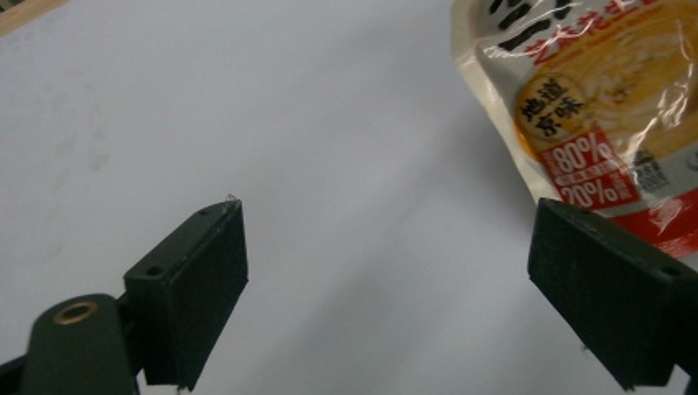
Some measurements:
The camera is 156 mm above the table.
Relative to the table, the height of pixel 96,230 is 0 mm.
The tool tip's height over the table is 51 mm.
